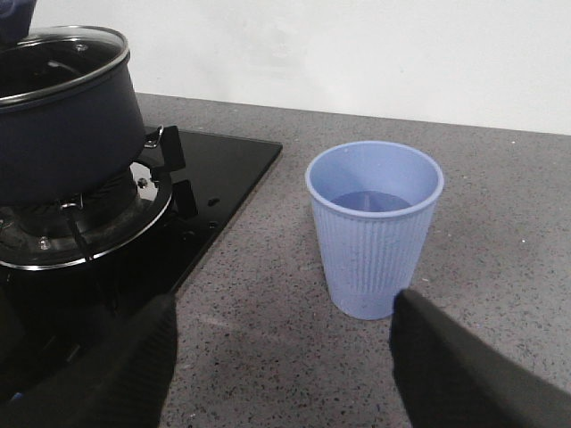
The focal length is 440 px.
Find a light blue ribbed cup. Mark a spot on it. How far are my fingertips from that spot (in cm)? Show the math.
Where the fingertips would meet: pixel (291, 323), depth ≈ 11.7 cm
Light blue ribbed cup: pixel (375, 227), depth ≈ 24.4 cm
Ahead = object depth - fingertip depth = 24.4 - 11.7 = 12.7 cm
Right of the fingertips ≈ 4.8 cm
Down from the fingertips ≈ -1.9 cm
Straight-line distance = √(ahead² + right² + down²) = √(12.7² + 4.8² + (-1.9)²) = 13.7 cm
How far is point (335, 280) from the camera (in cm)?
29.7
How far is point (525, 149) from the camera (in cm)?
46.9
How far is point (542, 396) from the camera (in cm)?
6.8
